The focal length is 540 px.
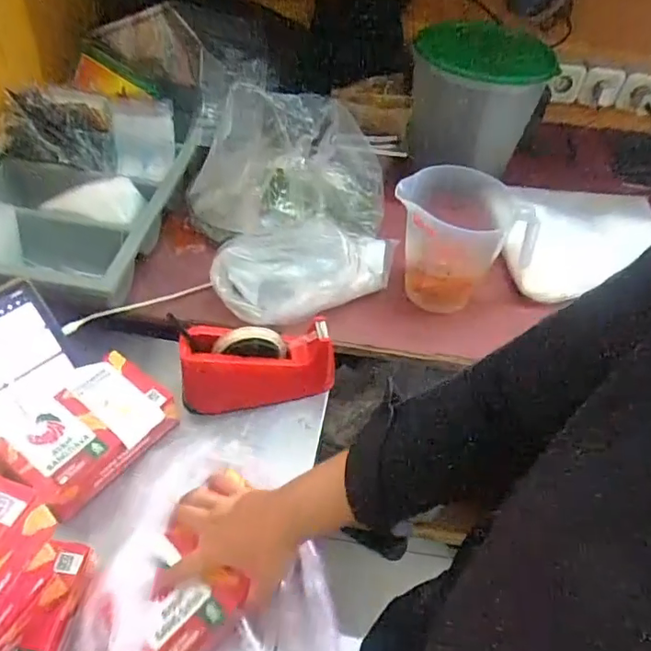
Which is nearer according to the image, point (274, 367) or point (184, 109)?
point (274, 367)

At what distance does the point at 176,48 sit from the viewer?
0.915 meters

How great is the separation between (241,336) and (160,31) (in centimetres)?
58.2

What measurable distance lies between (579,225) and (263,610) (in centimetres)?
86.4

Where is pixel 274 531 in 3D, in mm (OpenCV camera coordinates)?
(-47, 188, 490)

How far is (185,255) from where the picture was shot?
883mm

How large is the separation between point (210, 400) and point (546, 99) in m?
1.012

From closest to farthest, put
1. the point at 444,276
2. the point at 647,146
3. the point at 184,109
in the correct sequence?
the point at 444,276, the point at 184,109, the point at 647,146

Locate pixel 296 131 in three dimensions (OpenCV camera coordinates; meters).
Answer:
(-0.046, -0.310, 0.857)

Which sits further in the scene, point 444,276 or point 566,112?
point 566,112

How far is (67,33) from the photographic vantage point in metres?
0.883

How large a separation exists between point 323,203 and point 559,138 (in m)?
0.679

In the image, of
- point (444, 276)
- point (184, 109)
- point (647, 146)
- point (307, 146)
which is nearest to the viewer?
point (444, 276)

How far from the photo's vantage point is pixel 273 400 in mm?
727

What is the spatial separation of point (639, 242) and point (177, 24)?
933 mm

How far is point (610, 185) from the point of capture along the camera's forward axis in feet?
4.110

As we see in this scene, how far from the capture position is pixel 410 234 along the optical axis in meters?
0.751

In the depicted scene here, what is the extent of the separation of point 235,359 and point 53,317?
241 millimetres

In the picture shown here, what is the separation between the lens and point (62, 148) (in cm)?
83.3

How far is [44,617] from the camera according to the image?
500mm

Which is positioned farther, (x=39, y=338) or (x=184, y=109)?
(x=184, y=109)

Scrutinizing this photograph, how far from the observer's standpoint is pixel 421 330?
0.816 m

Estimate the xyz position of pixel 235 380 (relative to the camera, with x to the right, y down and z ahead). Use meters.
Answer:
(-0.115, 0.070, 0.689)
